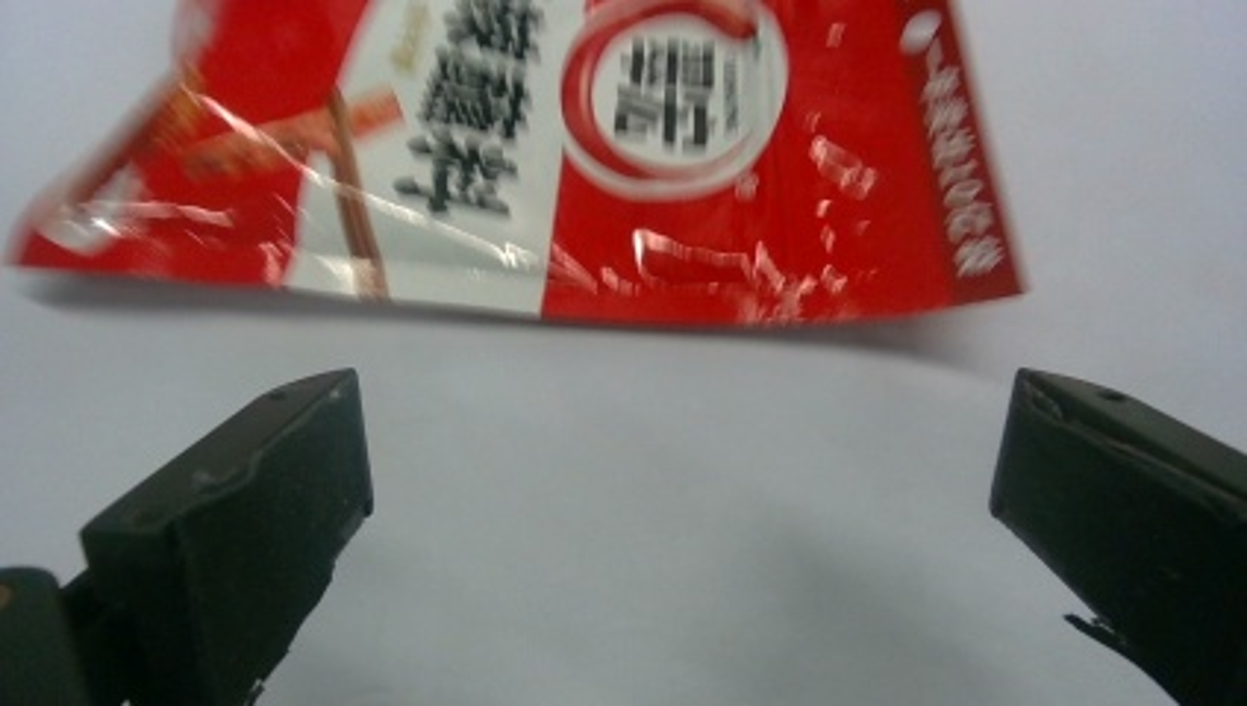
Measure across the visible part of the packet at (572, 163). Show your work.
Real span ≈ 21.1 cm
Opposite edges: (92, 163), (986, 163)
Span in pixels = 986 − 92 = 894 px
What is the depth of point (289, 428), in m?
0.070
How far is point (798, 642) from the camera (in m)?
0.124
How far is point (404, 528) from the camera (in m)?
0.133
